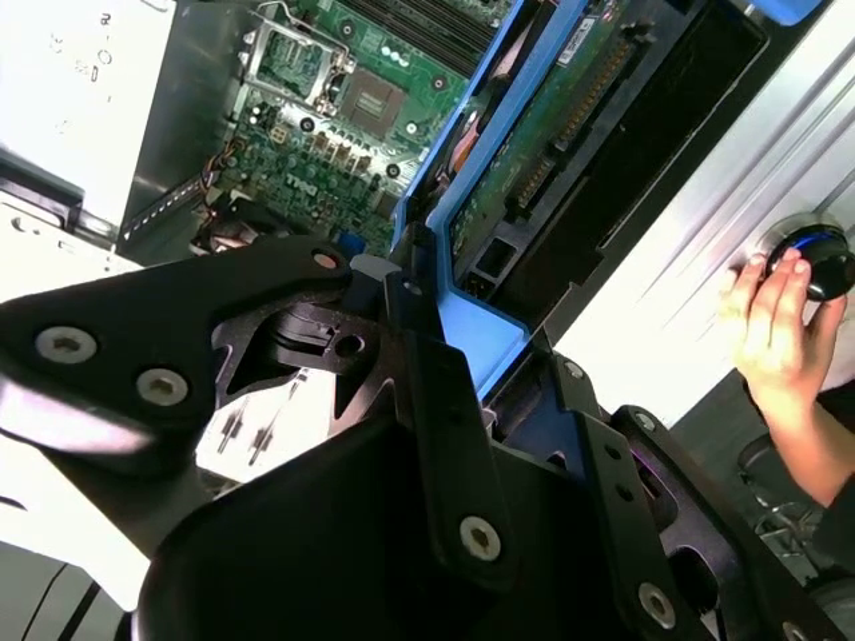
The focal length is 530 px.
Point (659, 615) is forty-one centimetres above the table.
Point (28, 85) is sixteen centimetres above the table.
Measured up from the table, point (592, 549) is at forty centimetres.
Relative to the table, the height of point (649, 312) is zero centimetres.
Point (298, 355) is thirty-six centimetres above the table.
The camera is forty-five centimetres above the table.
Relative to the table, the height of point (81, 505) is forty-one centimetres.
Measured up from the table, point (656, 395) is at zero centimetres.
